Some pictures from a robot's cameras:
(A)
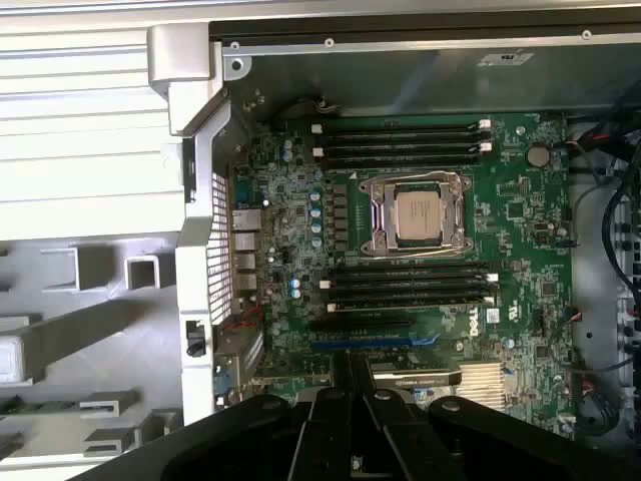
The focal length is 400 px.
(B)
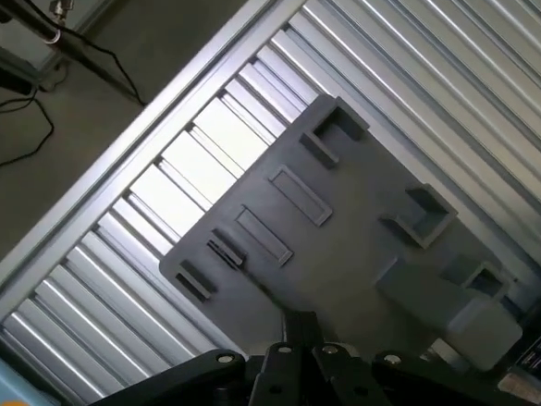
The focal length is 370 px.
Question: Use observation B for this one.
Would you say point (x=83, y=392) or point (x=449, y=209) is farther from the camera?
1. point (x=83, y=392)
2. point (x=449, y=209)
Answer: 1

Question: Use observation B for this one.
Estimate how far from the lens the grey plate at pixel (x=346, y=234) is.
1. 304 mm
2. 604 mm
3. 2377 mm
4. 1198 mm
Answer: 1

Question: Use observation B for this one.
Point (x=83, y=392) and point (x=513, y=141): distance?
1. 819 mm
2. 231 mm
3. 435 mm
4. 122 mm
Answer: 3

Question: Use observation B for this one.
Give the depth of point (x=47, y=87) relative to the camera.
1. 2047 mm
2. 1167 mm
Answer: 2

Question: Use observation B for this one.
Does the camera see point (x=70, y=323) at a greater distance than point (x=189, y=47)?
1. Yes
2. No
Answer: 2

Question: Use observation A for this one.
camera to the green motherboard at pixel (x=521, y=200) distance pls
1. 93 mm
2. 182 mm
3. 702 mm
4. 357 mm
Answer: 4

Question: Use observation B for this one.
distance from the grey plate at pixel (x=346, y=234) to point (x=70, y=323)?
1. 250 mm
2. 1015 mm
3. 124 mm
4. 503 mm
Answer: 1

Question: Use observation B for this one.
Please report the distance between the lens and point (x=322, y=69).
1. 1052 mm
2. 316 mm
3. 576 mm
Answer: 2

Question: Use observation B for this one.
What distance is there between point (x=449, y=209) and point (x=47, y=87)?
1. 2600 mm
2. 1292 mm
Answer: 2

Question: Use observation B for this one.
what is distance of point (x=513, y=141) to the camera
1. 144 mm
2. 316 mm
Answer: 2

